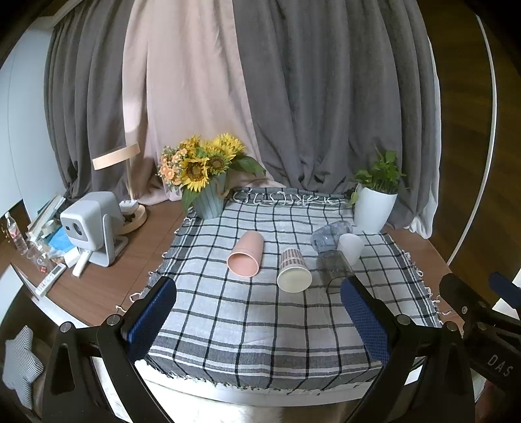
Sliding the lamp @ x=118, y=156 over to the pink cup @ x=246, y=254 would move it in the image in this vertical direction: down.
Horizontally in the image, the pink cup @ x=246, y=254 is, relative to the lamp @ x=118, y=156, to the right.
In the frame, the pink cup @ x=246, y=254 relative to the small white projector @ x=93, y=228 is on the right.
